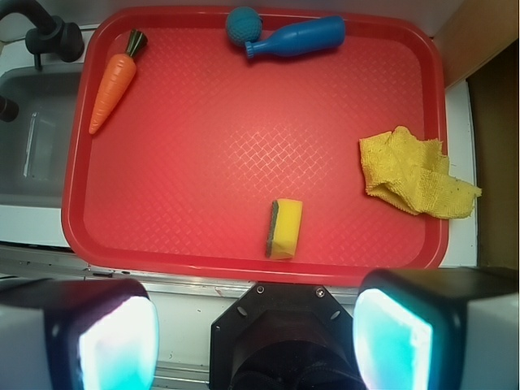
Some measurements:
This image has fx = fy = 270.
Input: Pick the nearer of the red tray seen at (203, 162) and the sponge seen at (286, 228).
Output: The sponge is closer.
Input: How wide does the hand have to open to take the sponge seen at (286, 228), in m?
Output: Around 0.027 m across.
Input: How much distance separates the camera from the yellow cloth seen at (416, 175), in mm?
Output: Around 286 mm.
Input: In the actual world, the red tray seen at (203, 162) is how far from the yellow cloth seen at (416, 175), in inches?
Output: Roughly 9.3 in in a straight line.
